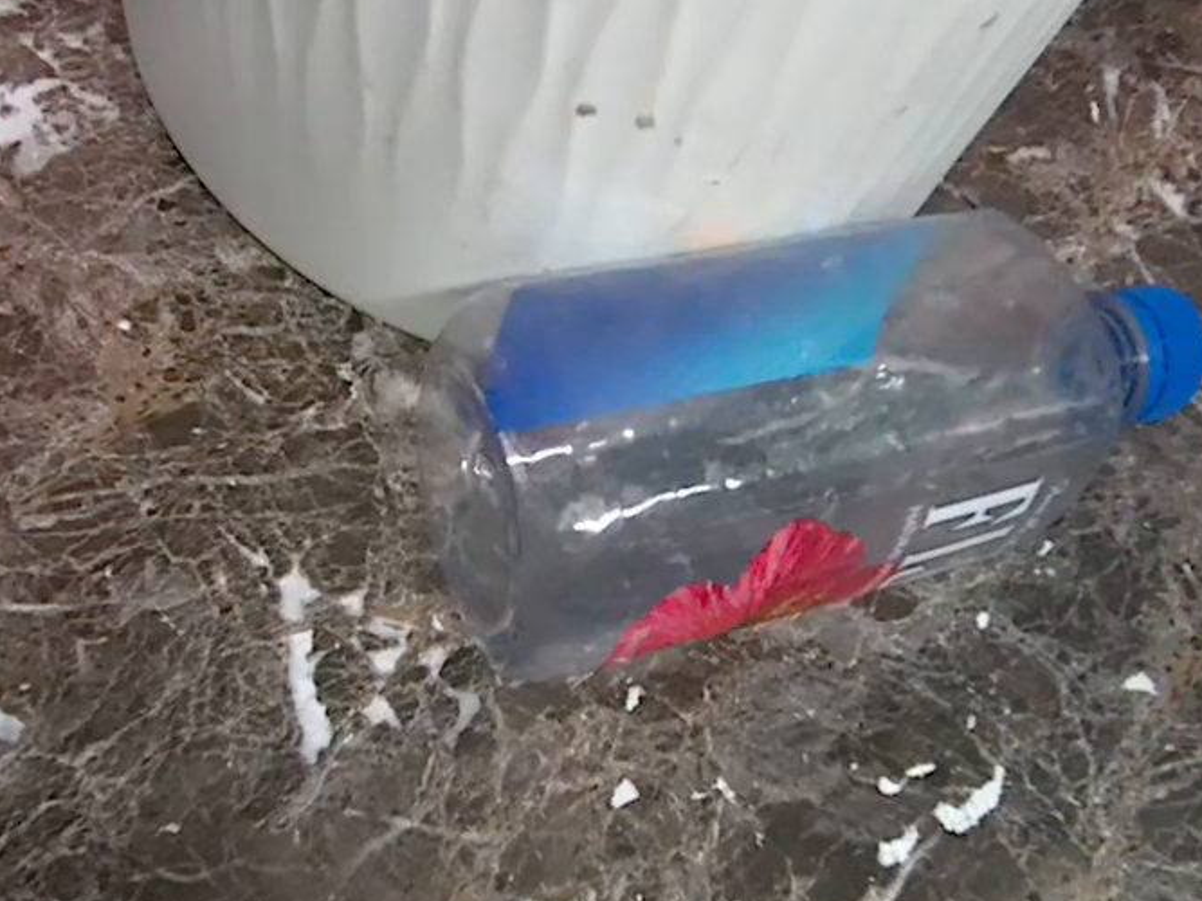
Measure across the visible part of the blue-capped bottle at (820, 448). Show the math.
Real size ≈ 6.6 cm
Edge pixels: (785, 242), (847, 599)
Size in pixels = sqrt((847 - 785)^2 + (599 - 242)^2) = 362 px
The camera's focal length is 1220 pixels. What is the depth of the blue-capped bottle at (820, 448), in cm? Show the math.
Depth = focal length * real size / size in pixels = 1220 * 6.6 / 362 = 22.2 cm
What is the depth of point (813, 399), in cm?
22.5
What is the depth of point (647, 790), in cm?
25.1
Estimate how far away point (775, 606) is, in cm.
23.5
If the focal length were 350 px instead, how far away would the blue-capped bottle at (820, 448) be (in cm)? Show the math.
Depth = focal length * real size / size in pixels = 350 * 6.6 / 362 = 6.4 cm
